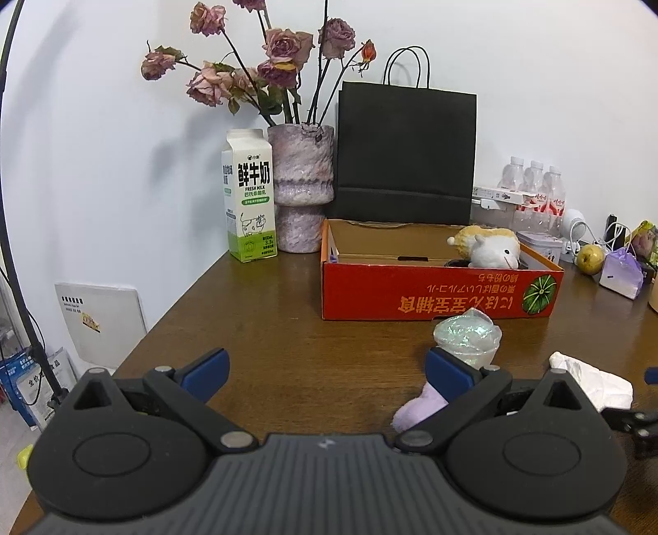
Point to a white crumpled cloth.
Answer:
[592, 381]

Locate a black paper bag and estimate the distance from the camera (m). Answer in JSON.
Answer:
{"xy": [405, 157], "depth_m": 0.513}

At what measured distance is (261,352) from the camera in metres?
0.298

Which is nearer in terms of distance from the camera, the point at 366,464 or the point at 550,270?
the point at 366,464

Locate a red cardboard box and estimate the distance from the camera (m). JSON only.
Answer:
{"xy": [436, 296], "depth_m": 0.339}

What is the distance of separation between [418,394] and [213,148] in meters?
0.642

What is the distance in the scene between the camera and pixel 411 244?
55.0 cm

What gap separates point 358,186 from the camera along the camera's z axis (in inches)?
21.22

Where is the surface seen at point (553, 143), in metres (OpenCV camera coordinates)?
(0.567, -0.330, 0.562)

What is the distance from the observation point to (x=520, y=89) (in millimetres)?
525

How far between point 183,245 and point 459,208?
2.104 ft

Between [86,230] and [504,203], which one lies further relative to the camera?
[86,230]

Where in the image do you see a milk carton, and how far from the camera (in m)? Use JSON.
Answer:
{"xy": [249, 202], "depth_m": 0.504}

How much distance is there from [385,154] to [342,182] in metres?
0.094

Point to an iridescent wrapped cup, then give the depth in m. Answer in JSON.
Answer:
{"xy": [467, 338], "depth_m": 0.234}

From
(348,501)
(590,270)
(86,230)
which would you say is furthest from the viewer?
(86,230)

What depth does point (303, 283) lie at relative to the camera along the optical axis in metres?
0.453

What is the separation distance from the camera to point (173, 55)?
393mm

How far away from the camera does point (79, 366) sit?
920mm

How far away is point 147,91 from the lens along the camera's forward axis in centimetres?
56.6

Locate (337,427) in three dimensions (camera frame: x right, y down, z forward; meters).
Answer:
(0.008, 0.115, 0.211)

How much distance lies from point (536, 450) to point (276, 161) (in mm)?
546
